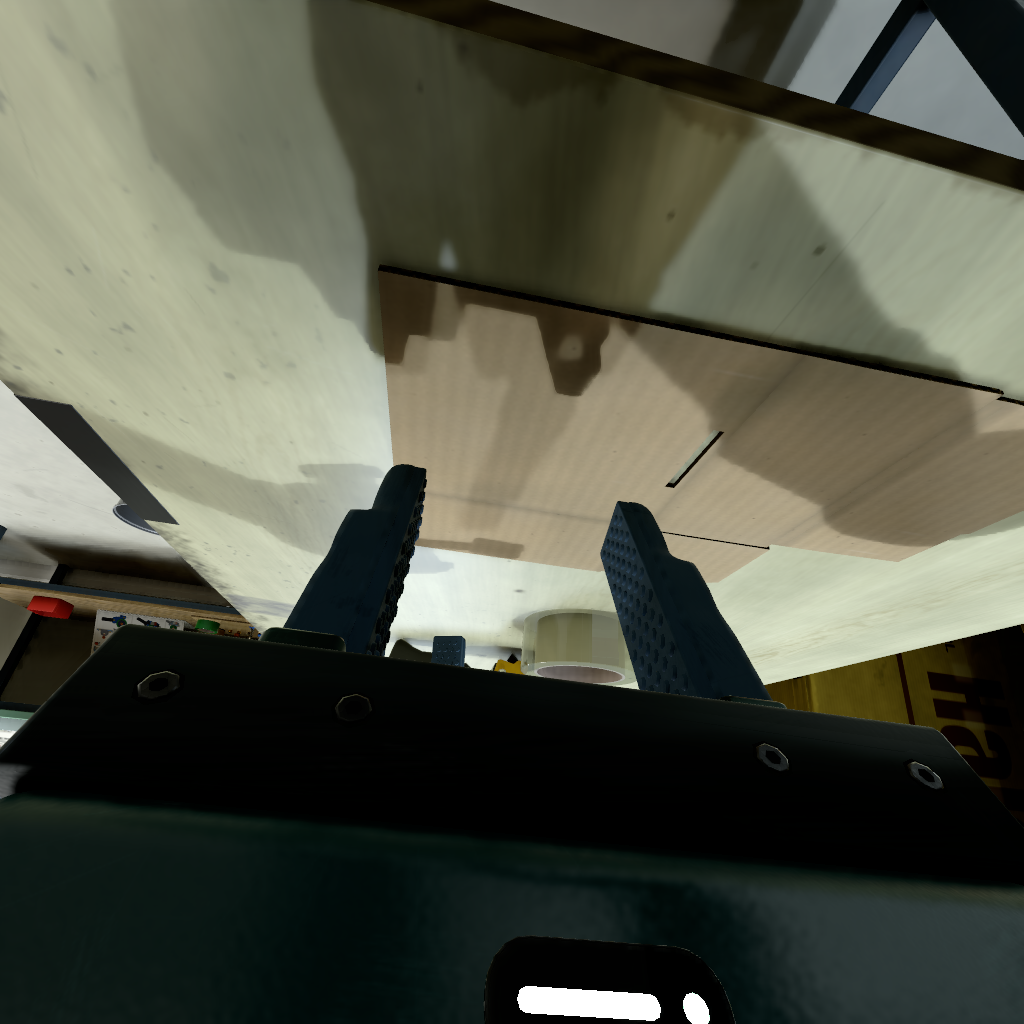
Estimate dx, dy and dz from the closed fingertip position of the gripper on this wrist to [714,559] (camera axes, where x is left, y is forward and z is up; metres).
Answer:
(-0.124, 0.159, -0.029)

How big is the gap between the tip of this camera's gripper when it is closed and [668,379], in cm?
7.8

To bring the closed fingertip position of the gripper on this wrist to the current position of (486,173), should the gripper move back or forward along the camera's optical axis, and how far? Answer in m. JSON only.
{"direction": "back", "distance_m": 0.025}

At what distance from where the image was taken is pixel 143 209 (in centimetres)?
14.4

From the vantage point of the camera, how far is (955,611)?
1.187 feet

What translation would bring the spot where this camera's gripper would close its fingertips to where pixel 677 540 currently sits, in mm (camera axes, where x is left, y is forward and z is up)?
(-95, 140, -16)

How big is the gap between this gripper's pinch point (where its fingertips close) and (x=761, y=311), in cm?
9.8

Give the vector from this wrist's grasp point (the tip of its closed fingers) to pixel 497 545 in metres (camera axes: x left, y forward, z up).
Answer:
(0.011, 0.169, -0.021)

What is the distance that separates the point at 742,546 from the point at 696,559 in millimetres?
30

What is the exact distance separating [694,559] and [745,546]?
0.106 ft

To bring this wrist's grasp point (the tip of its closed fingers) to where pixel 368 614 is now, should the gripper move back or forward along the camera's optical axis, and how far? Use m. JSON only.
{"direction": "back", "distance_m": 0.064}

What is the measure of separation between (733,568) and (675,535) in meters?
0.06

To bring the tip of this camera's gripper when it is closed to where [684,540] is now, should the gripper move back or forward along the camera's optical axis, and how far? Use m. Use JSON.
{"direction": "forward", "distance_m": 0.140}

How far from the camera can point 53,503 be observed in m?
2.20

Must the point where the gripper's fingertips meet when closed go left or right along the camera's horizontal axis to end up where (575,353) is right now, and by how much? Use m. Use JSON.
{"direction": "right", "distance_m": 0.020}

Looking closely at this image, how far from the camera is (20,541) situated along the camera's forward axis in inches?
105.16

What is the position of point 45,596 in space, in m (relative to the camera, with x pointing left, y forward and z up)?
(2.261, 2.445, -0.410)

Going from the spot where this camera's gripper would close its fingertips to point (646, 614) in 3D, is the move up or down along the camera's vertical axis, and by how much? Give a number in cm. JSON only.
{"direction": "down", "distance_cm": 2.3}

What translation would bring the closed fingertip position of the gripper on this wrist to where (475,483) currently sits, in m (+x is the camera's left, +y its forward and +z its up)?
(0.020, 0.103, 0.015)

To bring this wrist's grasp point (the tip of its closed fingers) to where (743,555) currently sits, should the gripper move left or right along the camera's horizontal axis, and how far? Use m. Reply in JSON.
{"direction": "right", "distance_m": 0.138}
